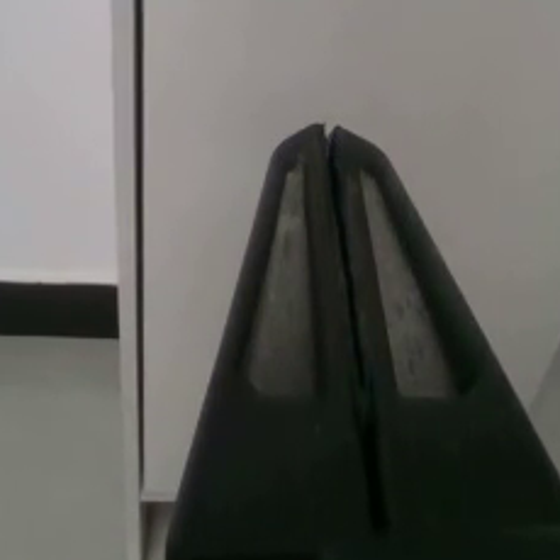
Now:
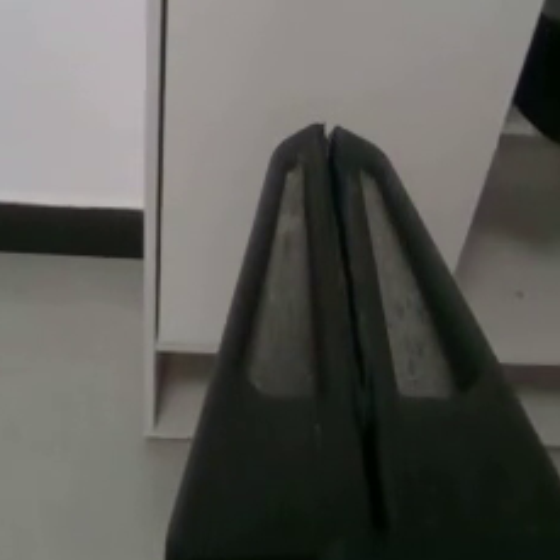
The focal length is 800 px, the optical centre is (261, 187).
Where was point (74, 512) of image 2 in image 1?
out of view
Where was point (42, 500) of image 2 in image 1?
out of view
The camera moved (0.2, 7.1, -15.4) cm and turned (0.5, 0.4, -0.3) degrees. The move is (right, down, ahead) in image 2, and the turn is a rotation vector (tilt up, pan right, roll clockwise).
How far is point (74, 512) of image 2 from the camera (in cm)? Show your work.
In image 1: out of view, so can't triangulate
Depth by eye ≈ 70.0 cm
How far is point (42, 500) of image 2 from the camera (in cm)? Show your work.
In image 1: out of view, so can't triangulate
Depth by eye ≈ 70.4 cm
